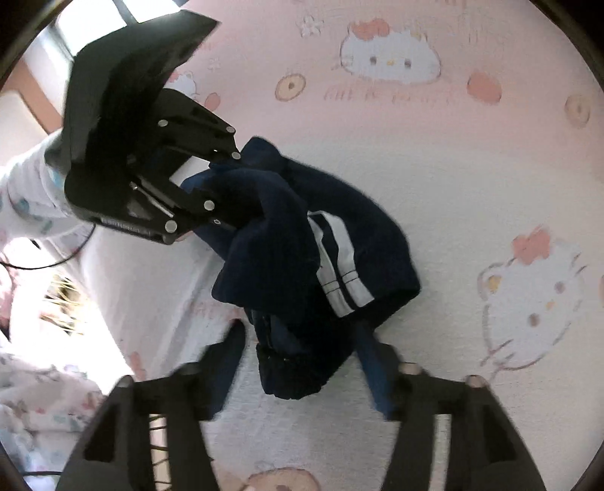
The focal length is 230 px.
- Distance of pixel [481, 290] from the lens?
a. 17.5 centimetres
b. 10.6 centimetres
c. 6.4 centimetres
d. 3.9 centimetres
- a
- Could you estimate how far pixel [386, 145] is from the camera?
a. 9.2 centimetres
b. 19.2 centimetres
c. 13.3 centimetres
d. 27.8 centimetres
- d
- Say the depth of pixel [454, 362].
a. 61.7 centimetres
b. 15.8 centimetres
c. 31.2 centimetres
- b
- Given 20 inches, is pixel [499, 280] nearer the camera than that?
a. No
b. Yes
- b
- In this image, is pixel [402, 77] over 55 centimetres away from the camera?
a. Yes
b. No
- b
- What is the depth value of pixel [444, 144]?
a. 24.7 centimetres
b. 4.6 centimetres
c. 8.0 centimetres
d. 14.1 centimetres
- a
